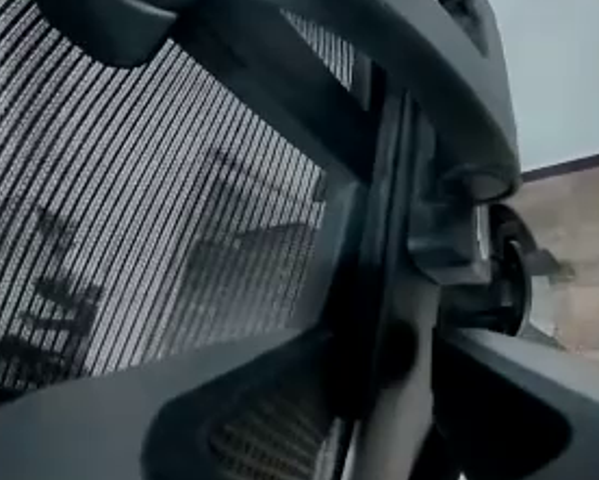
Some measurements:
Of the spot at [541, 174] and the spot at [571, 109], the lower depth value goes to the spot at [571, 109].
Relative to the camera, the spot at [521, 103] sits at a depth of twenty-eight inches.
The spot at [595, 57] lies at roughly nineteen inches from the camera.
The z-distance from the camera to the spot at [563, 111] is twenty-six inches.
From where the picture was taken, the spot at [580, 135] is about twenty-seven inches away.
